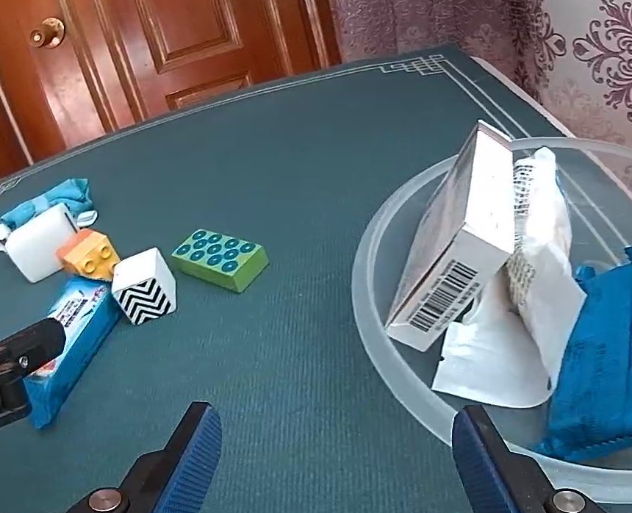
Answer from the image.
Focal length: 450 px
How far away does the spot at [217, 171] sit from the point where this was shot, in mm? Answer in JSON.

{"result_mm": 401}

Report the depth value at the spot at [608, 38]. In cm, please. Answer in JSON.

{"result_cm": 27.4}

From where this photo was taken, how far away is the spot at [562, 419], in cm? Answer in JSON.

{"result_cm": 13.5}

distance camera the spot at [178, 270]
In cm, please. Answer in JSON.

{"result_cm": 29.6}

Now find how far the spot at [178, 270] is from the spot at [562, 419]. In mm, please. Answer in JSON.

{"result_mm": 246}

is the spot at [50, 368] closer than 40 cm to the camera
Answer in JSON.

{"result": true}

